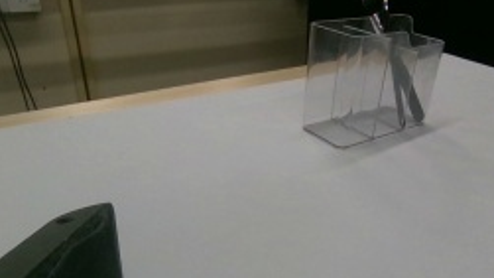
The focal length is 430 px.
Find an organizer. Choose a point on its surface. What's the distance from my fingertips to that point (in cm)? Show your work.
Where the fingertips would meet: at (312, 220), depth ~ 11.4 cm
Organizer: at (372, 68), depth ~ 36.2 cm
Forward = object depth - fingertip depth = 36.2 - 11.4 = 24.8 cm
Right of the fingertips ~ 7.2 cm
Down from the fingertips ~ -11.2 cm
Total distance = sqrt(forward**2 + right**2 + down**2) = sqrt(24.8**2 + 7.2**2 + (-11.2)**2) = 28.1 cm
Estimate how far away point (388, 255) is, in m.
0.267
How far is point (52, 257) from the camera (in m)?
0.067
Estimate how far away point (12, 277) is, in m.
0.061
